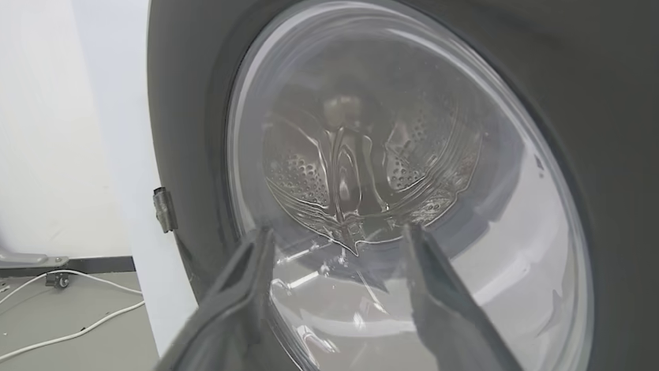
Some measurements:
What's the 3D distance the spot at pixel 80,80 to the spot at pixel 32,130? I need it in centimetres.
It comes to 19.2 centimetres.
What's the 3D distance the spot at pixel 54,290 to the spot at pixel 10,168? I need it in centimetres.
It comes to 33.8 centimetres.
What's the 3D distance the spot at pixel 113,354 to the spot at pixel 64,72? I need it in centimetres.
It comes to 65.3 centimetres.
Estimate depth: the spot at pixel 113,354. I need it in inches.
I'd say 32.2 inches.
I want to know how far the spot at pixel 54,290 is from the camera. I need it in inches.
Roughly 41.2 inches.
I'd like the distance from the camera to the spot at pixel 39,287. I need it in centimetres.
Close to 106.2 centimetres.
